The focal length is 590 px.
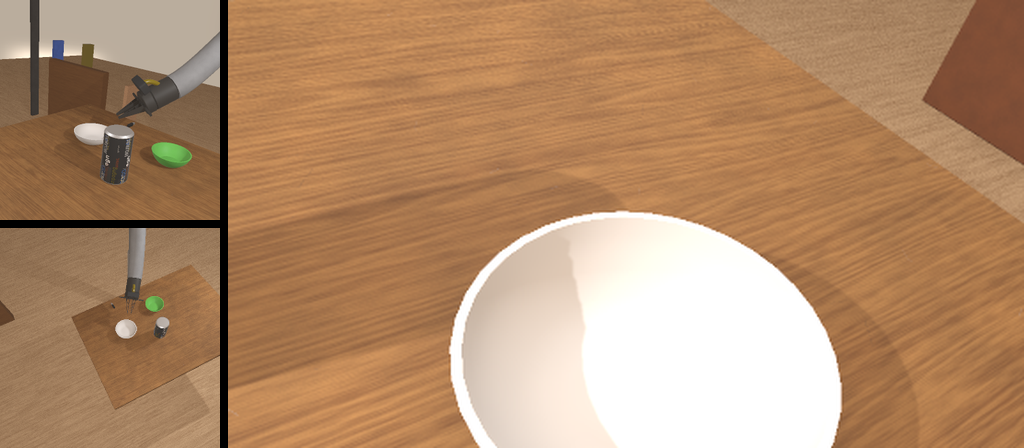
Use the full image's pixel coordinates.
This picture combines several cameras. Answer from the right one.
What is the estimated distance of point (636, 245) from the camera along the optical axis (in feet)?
0.723

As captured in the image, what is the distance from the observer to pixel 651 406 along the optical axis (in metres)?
0.190

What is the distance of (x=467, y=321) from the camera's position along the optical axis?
17.2cm

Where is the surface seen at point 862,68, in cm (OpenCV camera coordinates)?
(80.1, -52.6, 199.9)

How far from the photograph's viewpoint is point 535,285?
8.05 inches

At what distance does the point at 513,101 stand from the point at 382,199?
101mm

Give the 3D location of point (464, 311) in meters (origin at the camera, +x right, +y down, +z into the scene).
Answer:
(-0.048, 0.026, 0.173)

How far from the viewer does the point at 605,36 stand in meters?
0.402

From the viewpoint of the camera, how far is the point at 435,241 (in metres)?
0.238

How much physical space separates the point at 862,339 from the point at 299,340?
8.12 inches

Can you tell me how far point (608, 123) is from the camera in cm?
32.2

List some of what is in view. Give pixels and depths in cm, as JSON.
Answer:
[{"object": "bowl", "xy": [644, 370], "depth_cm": 20.0}]

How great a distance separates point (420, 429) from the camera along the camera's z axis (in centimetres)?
17.8
